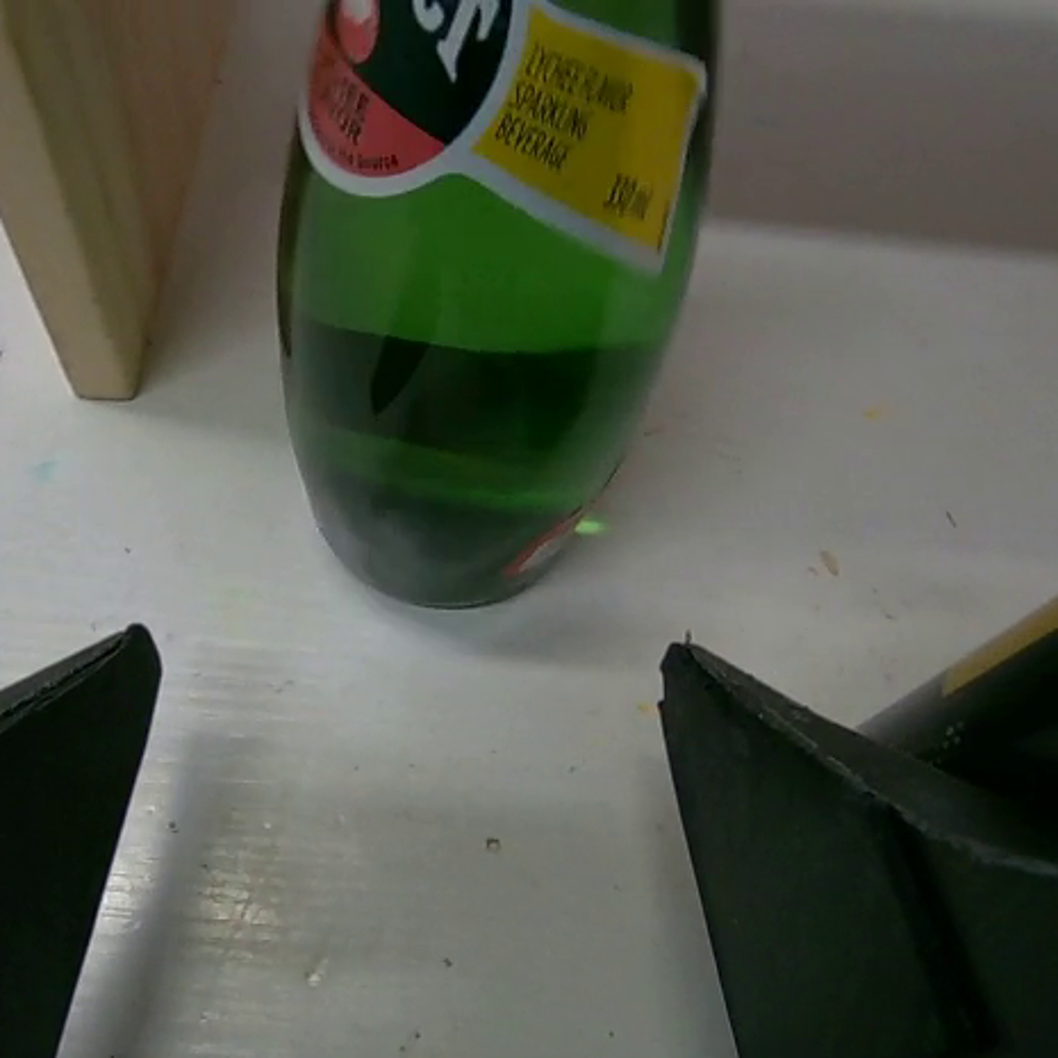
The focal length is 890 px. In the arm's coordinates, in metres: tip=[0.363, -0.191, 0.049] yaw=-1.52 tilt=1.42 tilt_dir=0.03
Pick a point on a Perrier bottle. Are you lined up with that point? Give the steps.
Perrier bottle: at (497, 180)
Going straight down, the gripper lands at: (386, 734)
Error right in the picture: about 0.003 m
Error up in the picture: about 0.032 m
Picture right, in the arm's axes = (cos(yaw), sin(yaw)) = (cos(-1.52), sin(-1.52)) = (0.051, -0.999)
Picture up, in the arm's axes = (-sin(yaw), cos(yaw)) = (0.999, 0.051)
Move = error right * picture right + error up * picture up = 0.003 * (0.051, -0.999) + 0.032 * (0.999, 0.051) = (0.032, -0.001) m
Goal = tip + move = (0.363, -0.191) + (0.032, -0.001) = (0.395, -0.192) m
Distance to move = sqrt(0.032^2 + (-0.001)^2) = 0.032 m
Lined up (within 0.02 m)? 0.032 >= 0.02, so no
